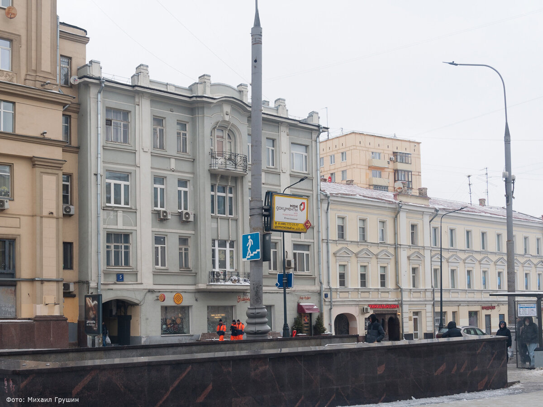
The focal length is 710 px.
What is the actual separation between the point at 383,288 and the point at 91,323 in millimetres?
24367

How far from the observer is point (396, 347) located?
13398mm

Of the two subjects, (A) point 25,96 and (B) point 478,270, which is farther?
(B) point 478,270

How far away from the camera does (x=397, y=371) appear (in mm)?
13383

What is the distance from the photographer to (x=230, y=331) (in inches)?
1497

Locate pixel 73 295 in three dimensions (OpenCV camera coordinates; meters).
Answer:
(-9.44, 4.38, 33.91)

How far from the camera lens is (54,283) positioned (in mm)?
31359

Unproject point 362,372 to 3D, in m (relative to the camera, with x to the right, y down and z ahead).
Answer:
(1.63, 3.04, 12.73)

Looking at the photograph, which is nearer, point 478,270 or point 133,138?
point 133,138

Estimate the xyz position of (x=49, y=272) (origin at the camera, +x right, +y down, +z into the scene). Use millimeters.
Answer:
(-9799, 3046, 31328)

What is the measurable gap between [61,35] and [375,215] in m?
23.4

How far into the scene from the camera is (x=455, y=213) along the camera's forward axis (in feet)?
177

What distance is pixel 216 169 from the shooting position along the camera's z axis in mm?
38250

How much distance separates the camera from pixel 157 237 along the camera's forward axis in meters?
36.8

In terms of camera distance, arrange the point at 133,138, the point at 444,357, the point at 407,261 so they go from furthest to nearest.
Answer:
the point at 407,261 → the point at 133,138 → the point at 444,357

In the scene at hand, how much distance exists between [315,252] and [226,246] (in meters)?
6.84

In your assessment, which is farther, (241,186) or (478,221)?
(478,221)

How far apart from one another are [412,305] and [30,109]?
29.3 m

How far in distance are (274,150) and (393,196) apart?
40.9 feet

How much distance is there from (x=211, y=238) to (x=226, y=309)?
4029 millimetres

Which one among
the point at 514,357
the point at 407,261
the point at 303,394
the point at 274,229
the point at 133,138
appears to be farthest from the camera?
the point at 407,261

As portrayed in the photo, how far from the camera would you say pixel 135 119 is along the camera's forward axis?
1431 inches

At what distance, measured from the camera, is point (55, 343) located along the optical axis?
30.8m
